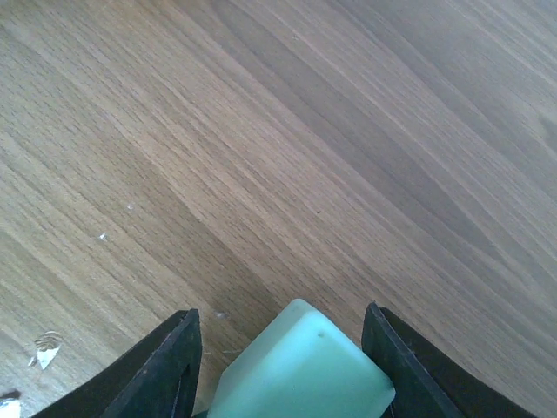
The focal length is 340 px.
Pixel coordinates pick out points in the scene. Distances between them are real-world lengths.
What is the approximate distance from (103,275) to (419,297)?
0.355 feet

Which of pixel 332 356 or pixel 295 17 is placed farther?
pixel 295 17

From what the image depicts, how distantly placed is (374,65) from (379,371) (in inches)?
4.71

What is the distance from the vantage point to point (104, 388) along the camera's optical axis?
0.058 metres

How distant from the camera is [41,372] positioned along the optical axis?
0.097m

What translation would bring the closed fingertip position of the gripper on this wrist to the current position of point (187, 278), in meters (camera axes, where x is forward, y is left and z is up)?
(0.015, 0.030, 0.011)

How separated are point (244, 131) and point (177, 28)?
0.162 feet

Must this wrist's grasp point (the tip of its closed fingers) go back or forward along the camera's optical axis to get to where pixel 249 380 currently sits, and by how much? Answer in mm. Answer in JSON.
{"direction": "back", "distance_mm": 21}

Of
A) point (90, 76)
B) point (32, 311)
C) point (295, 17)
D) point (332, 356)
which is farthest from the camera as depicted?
point (295, 17)

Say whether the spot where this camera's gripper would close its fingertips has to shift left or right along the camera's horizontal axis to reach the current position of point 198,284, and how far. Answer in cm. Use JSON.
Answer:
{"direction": "left", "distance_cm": 2.7}

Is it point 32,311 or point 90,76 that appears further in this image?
point 90,76

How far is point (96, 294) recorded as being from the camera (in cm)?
10.4

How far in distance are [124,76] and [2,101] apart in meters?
0.040

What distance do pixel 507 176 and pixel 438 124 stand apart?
3.7 cm

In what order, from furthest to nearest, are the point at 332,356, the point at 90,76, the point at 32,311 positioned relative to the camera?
the point at 90,76 > the point at 32,311 > the point at 332,356

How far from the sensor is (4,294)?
10.0cm

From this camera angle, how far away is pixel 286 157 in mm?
126

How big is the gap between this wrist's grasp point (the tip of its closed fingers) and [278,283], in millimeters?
21

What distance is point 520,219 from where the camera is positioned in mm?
139

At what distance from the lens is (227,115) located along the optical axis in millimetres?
126

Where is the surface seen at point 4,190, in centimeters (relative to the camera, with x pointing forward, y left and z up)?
(10.7, 8.7, 0.6)

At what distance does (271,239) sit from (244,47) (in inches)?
3.04

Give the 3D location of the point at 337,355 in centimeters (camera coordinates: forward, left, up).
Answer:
(7.4, -1.2, -3.2)

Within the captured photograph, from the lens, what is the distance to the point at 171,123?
12.2cm

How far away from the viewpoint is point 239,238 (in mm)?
116

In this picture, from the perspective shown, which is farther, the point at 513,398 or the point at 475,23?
the point at 475,23

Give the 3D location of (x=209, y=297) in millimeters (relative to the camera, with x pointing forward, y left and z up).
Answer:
(110, 23, -28)
